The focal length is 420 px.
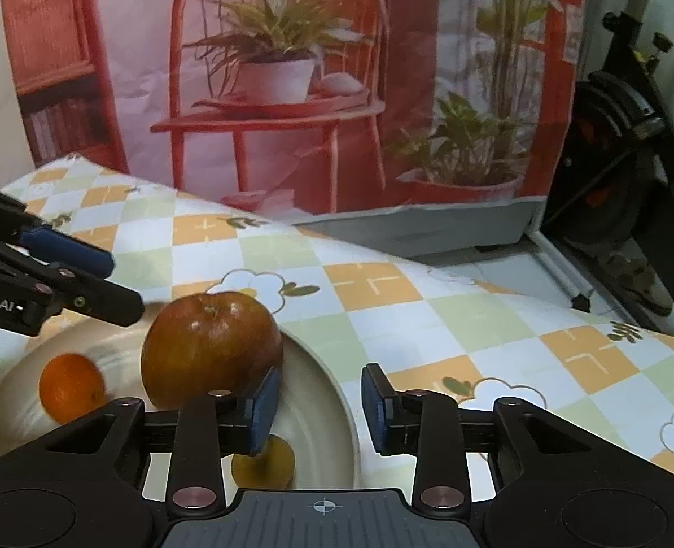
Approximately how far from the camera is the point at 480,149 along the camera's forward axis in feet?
3.00

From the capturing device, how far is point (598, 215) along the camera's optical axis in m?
0.97

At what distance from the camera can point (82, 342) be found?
20.9 cm

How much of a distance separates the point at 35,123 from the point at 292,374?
78.5 centimetres

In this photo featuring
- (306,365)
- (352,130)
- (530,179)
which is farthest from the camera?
(530,179)

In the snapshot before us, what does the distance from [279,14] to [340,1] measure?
0.378 ft

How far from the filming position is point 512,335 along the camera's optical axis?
249 mm

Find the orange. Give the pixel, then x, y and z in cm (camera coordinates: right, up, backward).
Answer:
(71,386), at (-13.1, -5.6, -17.4)

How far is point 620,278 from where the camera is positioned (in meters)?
1.01

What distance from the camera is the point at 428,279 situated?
0.983 feet

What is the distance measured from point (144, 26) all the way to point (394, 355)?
0.71m

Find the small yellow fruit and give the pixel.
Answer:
[264, 465]

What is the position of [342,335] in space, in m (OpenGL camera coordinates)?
(0.004, -0.036, -0.250)

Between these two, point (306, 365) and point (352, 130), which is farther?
point (352, 130)

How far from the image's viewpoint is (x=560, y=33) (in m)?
0.76

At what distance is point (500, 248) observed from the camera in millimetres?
1176

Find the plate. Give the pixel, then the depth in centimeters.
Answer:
(339,423), 17.1 centimeters

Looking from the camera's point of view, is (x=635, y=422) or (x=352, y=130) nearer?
(x=635, y=422)

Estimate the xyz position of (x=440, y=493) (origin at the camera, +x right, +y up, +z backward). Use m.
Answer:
(0.016, -0.034, -0.058)

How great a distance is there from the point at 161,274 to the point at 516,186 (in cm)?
94.4
